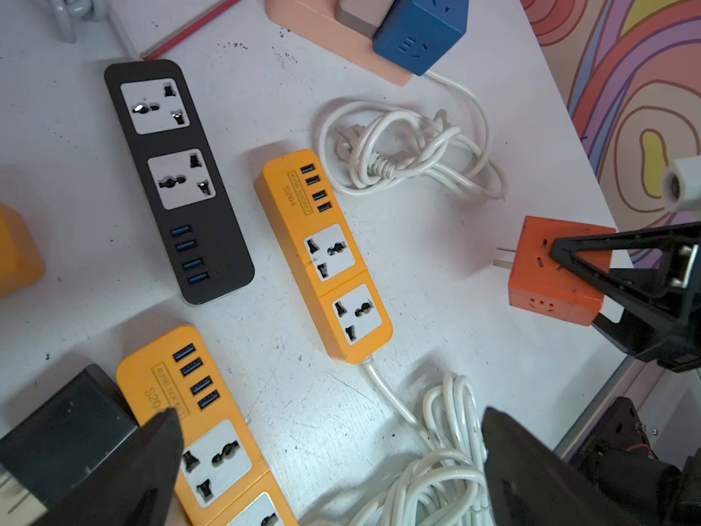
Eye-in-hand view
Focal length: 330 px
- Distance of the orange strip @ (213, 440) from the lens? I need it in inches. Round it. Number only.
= 8
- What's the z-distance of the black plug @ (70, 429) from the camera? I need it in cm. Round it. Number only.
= 17
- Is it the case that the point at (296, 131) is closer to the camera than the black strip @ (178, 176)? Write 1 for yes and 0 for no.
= 0
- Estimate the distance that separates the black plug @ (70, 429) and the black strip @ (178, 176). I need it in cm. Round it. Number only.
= 15
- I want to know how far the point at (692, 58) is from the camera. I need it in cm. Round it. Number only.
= 43
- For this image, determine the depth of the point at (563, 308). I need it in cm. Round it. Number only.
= 27
